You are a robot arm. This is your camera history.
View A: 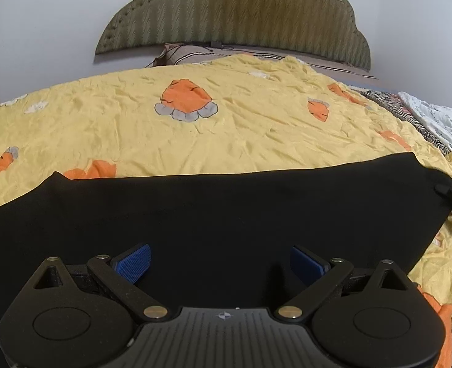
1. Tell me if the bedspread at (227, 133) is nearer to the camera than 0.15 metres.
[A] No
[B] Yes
A
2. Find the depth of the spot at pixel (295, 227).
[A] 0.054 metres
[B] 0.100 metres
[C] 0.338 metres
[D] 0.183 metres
D
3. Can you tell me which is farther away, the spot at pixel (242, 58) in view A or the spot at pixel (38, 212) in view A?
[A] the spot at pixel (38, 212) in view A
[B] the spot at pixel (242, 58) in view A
B
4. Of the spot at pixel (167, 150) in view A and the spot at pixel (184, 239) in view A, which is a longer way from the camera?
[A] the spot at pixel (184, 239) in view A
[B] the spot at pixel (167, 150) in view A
B
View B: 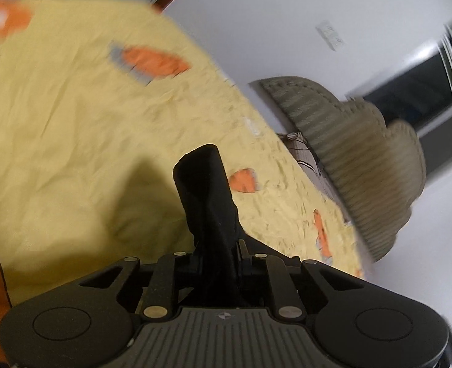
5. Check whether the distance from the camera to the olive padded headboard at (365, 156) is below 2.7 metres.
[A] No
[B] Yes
B
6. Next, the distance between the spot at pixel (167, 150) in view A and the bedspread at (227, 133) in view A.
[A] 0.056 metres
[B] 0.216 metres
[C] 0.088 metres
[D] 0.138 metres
C
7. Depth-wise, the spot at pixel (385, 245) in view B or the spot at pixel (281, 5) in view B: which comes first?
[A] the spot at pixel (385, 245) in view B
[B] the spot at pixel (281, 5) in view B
B
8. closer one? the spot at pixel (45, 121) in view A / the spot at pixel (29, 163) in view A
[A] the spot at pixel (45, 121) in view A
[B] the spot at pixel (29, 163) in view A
B
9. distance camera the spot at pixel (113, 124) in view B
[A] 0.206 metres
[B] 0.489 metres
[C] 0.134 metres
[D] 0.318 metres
A
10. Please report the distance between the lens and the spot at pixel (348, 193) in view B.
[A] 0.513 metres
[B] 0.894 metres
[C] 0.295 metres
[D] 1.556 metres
D
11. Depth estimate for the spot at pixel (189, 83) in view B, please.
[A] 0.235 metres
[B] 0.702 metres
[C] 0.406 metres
C
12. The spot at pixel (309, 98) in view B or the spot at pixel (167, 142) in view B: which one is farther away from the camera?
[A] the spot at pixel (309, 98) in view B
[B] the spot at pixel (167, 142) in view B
A
